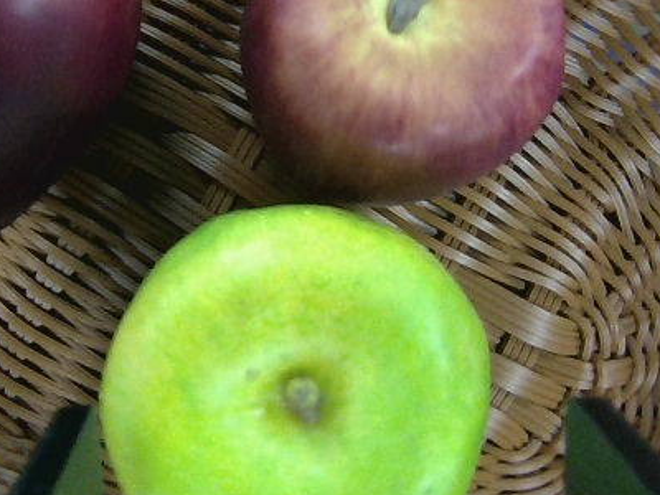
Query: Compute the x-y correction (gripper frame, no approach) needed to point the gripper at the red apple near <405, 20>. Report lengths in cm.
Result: 1.5 right / 8.3 up
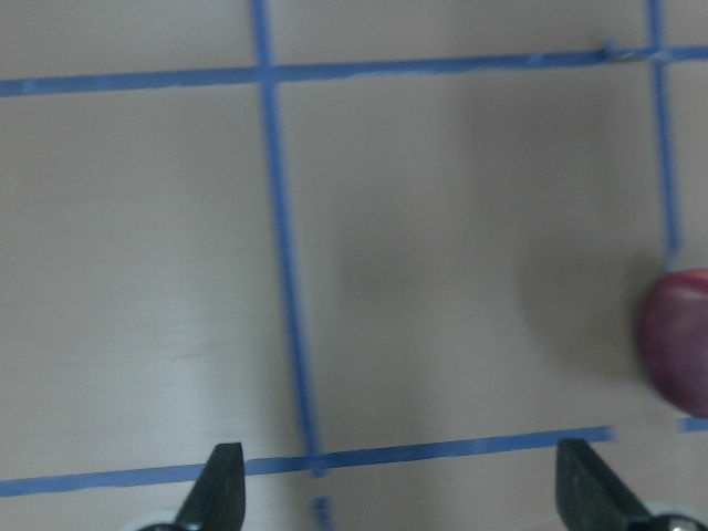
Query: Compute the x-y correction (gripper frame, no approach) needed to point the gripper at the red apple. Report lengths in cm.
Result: 17.7 right / 0.1 up
